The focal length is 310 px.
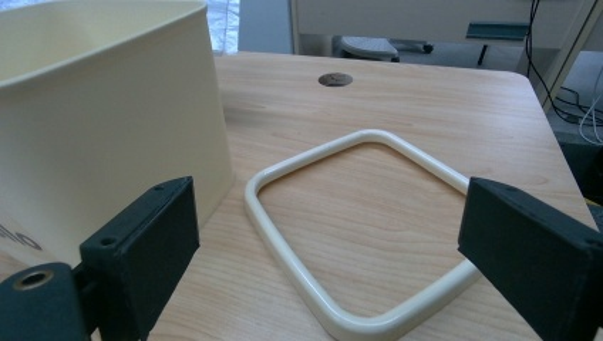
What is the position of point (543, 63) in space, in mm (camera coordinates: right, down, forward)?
(1027, -453, 1295)

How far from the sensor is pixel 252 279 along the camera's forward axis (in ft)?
0.669

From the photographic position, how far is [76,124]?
13.3 cm

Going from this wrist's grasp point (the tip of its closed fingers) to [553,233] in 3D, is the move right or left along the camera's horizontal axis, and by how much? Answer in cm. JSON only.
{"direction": "right", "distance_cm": 4.5}

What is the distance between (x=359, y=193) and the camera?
0.259 meters

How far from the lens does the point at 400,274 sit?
7.88 inches

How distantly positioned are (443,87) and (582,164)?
1100mm

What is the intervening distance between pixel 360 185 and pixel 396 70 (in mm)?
262

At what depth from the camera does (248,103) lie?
400 millimetres

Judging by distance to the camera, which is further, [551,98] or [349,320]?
[551,98]

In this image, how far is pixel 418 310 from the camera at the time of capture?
16.9 centimetres

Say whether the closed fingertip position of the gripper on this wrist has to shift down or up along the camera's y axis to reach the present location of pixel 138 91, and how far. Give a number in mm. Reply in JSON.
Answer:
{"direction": "up", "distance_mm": 47}

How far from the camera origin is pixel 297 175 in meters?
0.282

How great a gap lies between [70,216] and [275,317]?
0.122 metres

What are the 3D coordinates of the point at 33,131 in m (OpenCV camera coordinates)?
(-0.106, -0.015, 0.121)

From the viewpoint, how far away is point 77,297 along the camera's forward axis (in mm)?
54

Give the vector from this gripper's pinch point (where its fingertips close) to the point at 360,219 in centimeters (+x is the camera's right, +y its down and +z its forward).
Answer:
(3.7, 3.2, 12.6)

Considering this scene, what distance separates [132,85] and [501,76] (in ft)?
1.490

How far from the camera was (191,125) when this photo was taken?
0.204 meters

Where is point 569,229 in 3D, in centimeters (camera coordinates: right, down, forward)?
(5.7, 1.3, 6.5)

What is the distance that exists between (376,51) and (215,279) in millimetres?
1952

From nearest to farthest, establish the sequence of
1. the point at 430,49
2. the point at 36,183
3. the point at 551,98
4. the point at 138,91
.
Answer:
the point at 36,183
the point at 138,91
the point at 551,98
the point at 430,49

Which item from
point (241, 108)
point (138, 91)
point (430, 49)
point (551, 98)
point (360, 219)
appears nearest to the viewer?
point (138, 91)

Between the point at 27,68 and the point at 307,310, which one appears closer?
the point at 307,310

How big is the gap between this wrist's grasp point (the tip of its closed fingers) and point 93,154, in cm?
11.2

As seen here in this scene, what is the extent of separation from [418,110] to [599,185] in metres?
1.099

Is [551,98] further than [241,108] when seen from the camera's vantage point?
Yes
